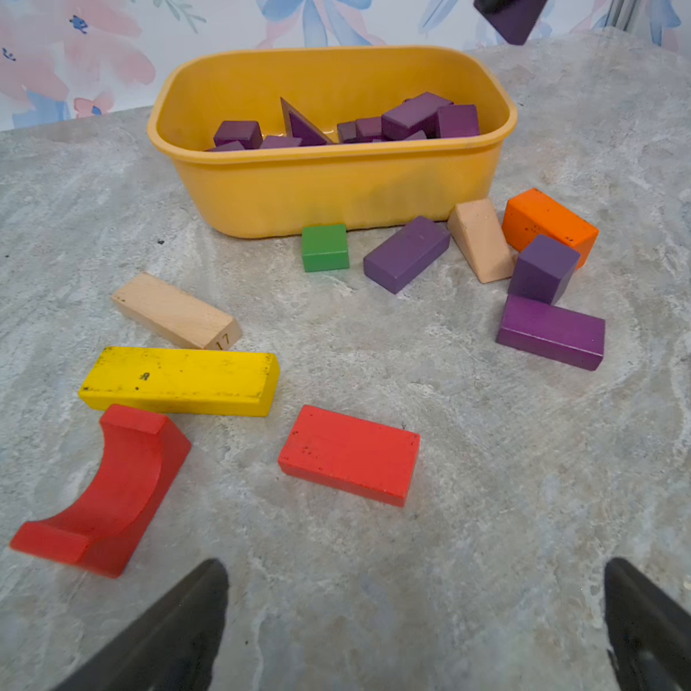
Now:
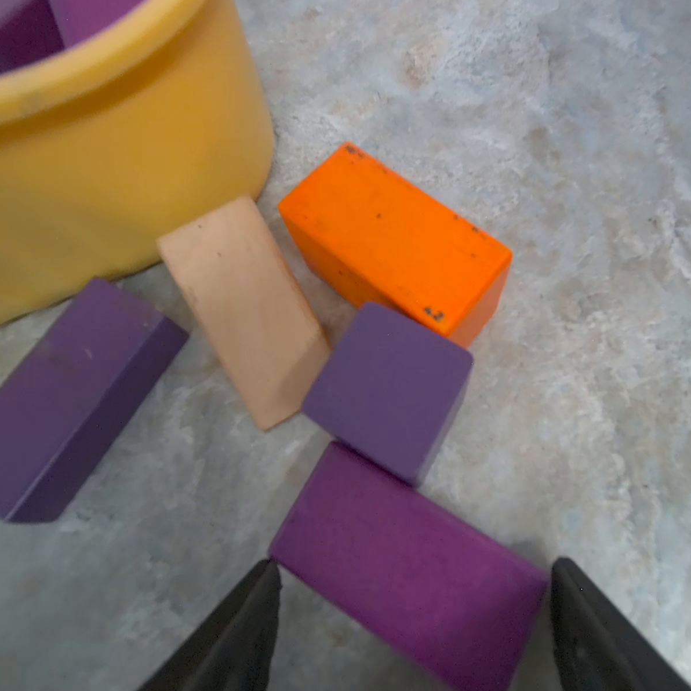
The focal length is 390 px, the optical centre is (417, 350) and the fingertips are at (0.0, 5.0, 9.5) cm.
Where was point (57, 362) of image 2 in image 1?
[409, 237]
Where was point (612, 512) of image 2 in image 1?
[632, 334]
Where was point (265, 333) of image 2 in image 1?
[491, 247]
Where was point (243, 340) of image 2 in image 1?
[482, 247]
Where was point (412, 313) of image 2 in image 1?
[559, 239]
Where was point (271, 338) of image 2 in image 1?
[492, 251]
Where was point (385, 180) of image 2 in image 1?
[549, 200]
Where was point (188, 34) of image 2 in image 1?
[497, 143]
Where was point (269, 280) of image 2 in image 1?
[494, 229]
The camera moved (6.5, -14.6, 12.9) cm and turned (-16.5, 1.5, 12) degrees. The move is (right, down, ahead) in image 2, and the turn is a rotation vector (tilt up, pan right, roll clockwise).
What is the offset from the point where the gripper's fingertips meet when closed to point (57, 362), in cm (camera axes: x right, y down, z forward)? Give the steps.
Same point in image 1: (409, 237)
Lens distortion: small
With the camera's turn undone = (409, 237) rotated by (16.5, -1.5, -12) degrees = (357, 107)
Shift in x = 357 - 57 = 300 px
Pixels from centre = 357 - 417 = -60 px
Depth = (focal length * move right - pixels from centre * move ahead) / shift = (390 * 6.5 - (-60) * 12.9) / 300 = (2535 - (-774)) / 300 = 3309 / 300 = 11.0 cm
Right of the camera = (x - centre x) * depth / focal length = (57 - 417) * 11.0 / 390 = -10.2 cm
Down from the camera = (y - centre y) * depth / focal length = (362 - 350) * 11.0 / 390 = 0.3 cm
Offset = (right, down, depth) - fingertips = (-10.2, 0.3, 11.0) - (0.0, 5.0, 9.5) = (-10.2, -4.7, 1.5) cm
Between the fingers? no
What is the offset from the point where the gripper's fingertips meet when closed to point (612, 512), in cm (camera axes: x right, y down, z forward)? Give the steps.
Same point in image 1: (632, 334)
Lens distortion: small
With the camera's turn undone = (632, 334) rotated by (16.5, -1.5, -12) degrees = (613, 171)
Shift in y = 171 - 512 = -341 px
Pixels from centre = 171 - 350 = -179 px
Depth = (focal length * move down - pixels from centre * move ahead) / shift = (390 * (-14.6) - (-179) * 12.9) / (-341) = (-5694 - (-2309.1)) / (-341) = -3384.9 / (-341) = 9.9 cm
Right of the camera ≈ 5.0 cm
Down from the camera ≈ 3.8 cm
Offset = (right, down, depth) - fingertips = (5.0, 3.8, 9.9) - (0.0, 5.0, 9.5) = (5.0, -1.2, 0.4) cm
Between the fingers? maybe
